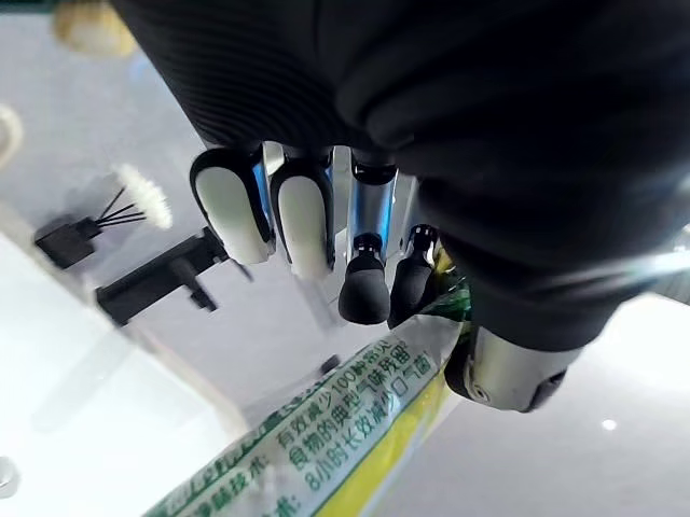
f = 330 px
> Estimate how far from the lens the surface at (309, 418) is. I need it in centimeters.
7.7
> From the camera, how far is the surface at (290, 66)? I need it in centimeters.
6.0
> How far apart, point to point, are the surface at (195, 480) and the surface at (388, 139)? I need it in centimeters.
8.0
> closest to cam between the surface at (388, 139) and the surface at (458, 318)?
surface at (388, 139)
